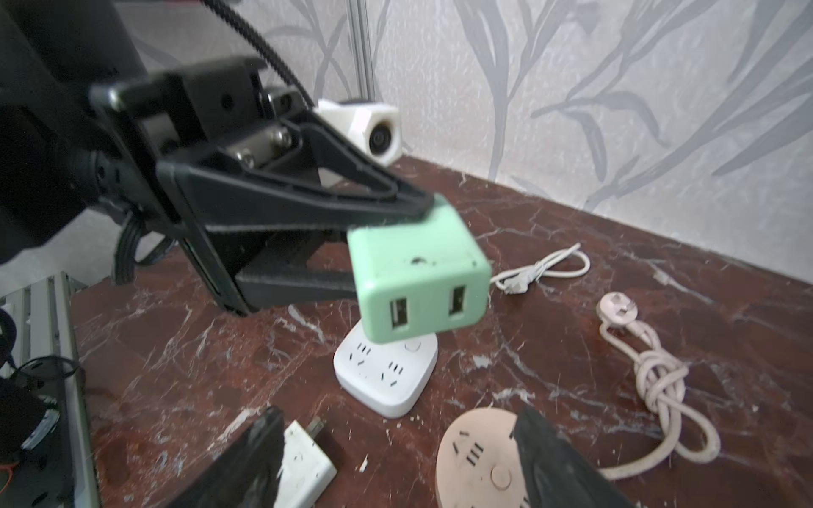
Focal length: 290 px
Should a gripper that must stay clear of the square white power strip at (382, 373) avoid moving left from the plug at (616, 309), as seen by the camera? Yes
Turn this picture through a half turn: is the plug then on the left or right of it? Left
